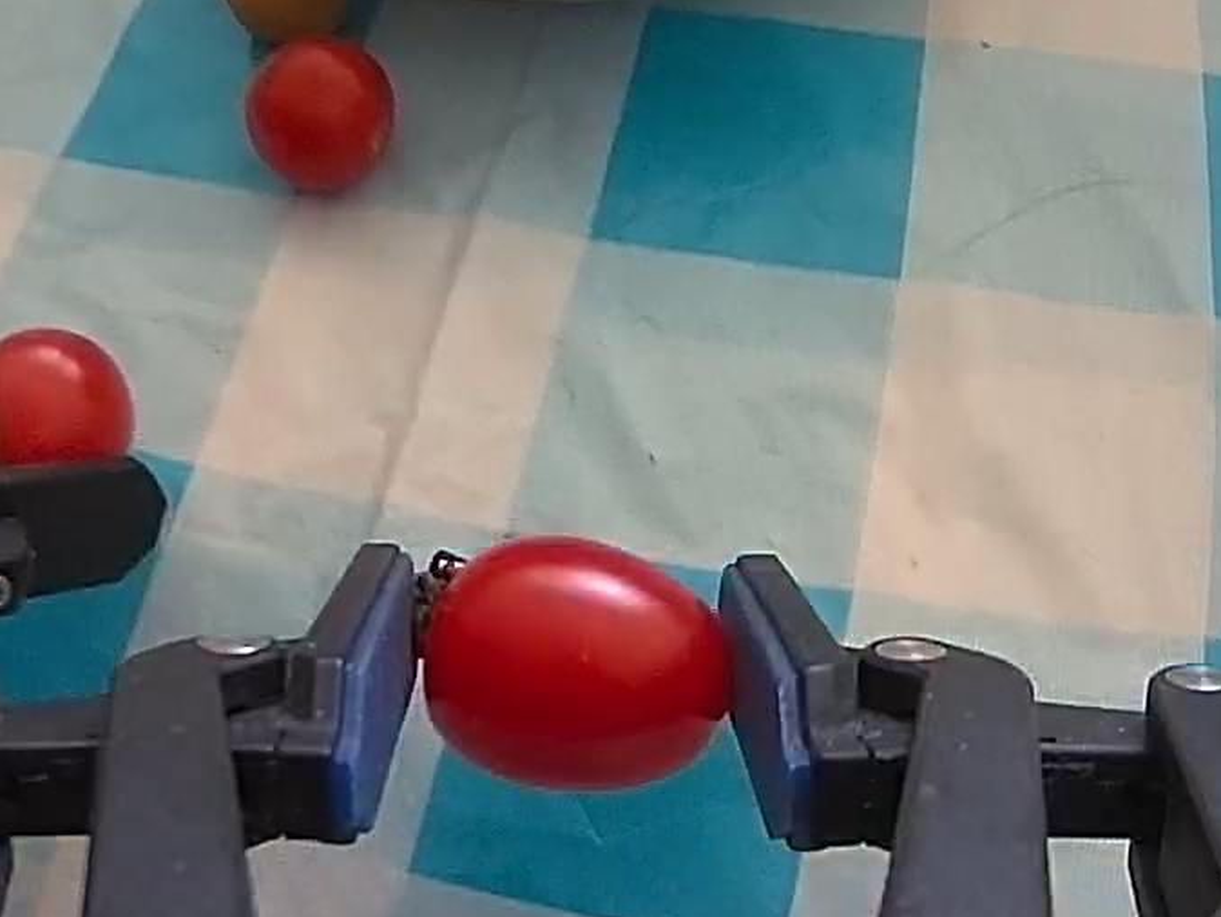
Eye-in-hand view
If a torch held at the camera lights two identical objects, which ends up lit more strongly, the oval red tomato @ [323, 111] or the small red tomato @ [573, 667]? the small red tomato
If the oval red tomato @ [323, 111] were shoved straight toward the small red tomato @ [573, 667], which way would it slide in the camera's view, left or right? right
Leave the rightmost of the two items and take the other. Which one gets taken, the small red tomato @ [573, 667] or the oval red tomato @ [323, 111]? the oval red tomato
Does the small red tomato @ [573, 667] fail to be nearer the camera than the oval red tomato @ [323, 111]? no
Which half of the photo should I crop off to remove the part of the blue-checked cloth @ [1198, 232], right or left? right
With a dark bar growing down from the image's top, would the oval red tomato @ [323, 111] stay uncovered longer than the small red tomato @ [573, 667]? no
